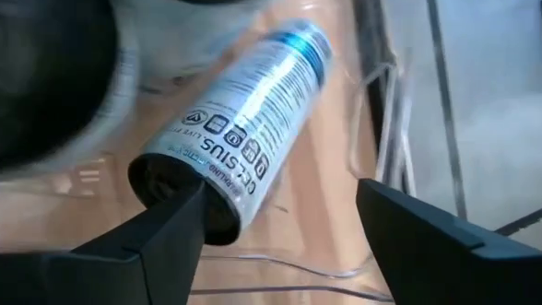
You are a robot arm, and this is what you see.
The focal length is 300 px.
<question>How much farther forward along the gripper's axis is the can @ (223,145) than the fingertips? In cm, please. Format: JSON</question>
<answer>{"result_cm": 1.3}</answer>
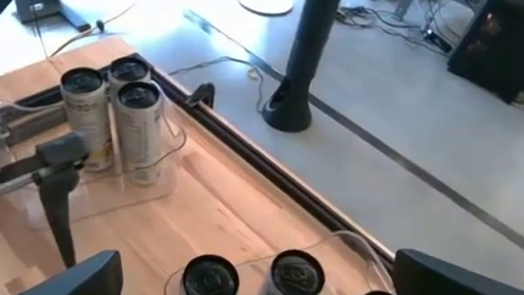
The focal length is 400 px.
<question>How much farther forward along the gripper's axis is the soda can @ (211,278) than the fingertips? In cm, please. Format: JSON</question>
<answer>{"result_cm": 22.5}</answer>
